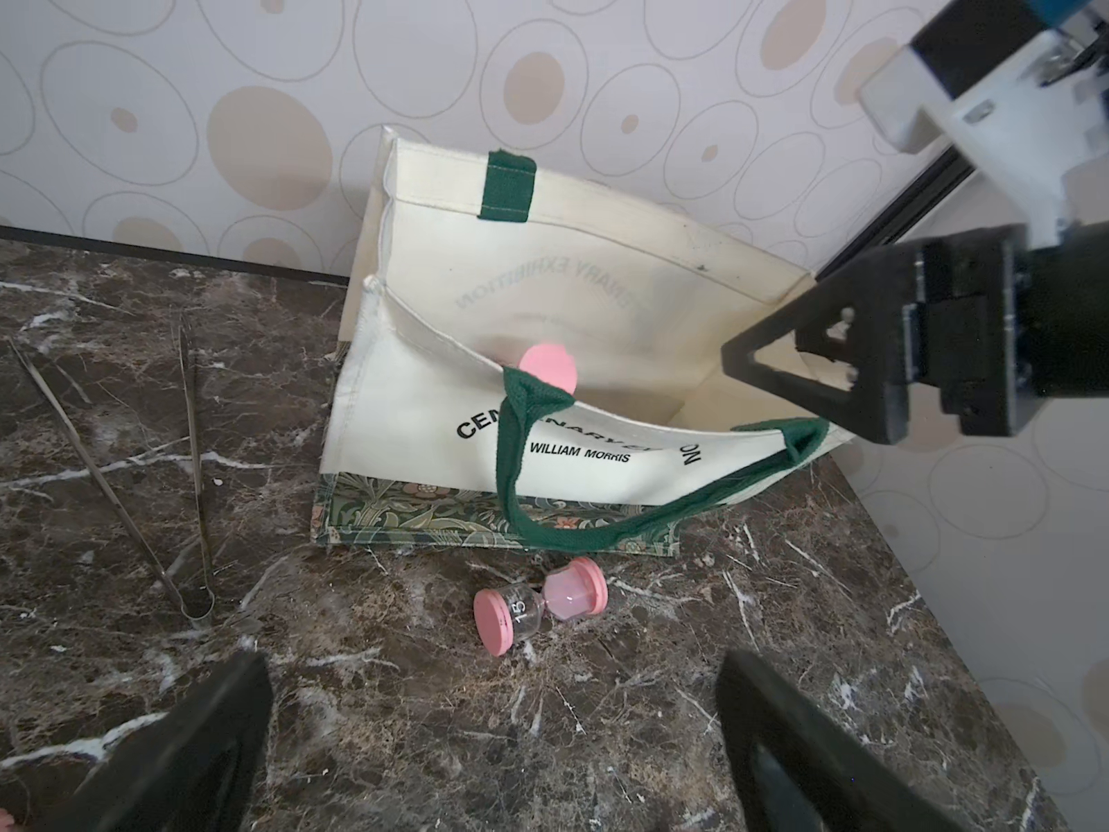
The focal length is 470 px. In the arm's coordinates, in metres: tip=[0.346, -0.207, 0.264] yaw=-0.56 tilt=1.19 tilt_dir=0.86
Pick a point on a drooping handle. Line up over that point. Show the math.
Drooping handle: at (509, 462)
Going straight down, the gripper lands at: (342, 778)
Gap right in the picture ≈ 0.036 m
Gap up in the picture ≈ 0.105 m
Picture right, in the arm's axes = (cos(yaw), sin(yaw)) = (cos(-0.56), sin(-0.56)) = (0.847, -0.531)
Picture up, in the arm's axes = (-sin(yaw), cos(yaw)) = (0.531, 0.847)
Move = gap right * picture right + gap up * picture up = 0.036 * (0.847, -0.531) + 0.105 * (0.531, 0.847) = (0.086, 0.070) m
Goal = tip + move = (0.346, -0.207) + (0.086, 0.070) = (0.432, -0.137) m
Length of the move = sqrt(0.086^2 + 0.070^2) = 0.111 m
Lined up to begin with (within 0.02 m)? 0.111 >= 0.02, so no
